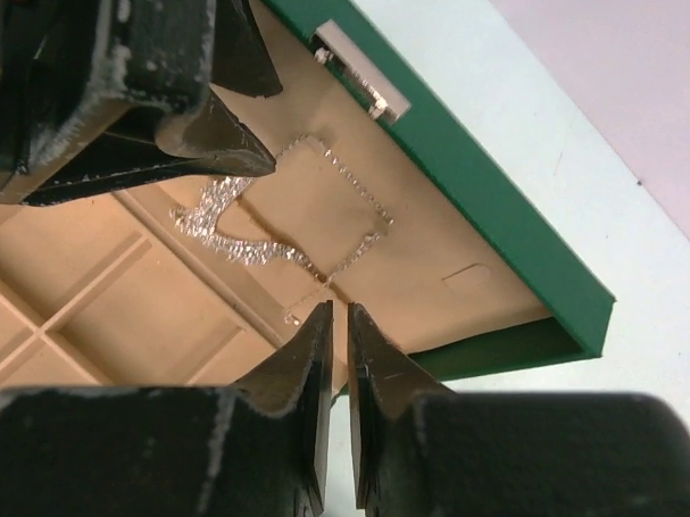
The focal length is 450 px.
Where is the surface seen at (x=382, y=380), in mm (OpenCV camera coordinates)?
(7, 23, 84)

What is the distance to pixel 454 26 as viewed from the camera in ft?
1.279

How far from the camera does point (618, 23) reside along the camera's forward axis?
0.355 meters

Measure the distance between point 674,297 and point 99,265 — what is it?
20.08 inches

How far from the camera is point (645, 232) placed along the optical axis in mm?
432

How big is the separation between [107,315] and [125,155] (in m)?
0.202

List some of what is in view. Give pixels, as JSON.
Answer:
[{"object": "long fine chain necklace", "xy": [247, 250]}]

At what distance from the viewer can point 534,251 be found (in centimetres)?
13.7

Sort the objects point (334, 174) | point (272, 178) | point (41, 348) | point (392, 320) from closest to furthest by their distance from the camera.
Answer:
point (334, 174) → point (272, 178) → point (392, 320) → point (41, 348)

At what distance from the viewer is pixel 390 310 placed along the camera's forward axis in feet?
0.698

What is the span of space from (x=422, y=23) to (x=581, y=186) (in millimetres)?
208

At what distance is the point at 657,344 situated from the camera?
42.5cm

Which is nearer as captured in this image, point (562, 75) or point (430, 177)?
point (430, 177)

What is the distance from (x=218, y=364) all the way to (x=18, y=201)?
192 mm

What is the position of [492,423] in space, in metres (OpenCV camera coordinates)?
(0.011, 0.012, 0.033)

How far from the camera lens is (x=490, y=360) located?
0.179m

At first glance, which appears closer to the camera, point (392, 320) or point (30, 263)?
point (392, 320)

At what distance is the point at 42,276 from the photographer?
0.278m
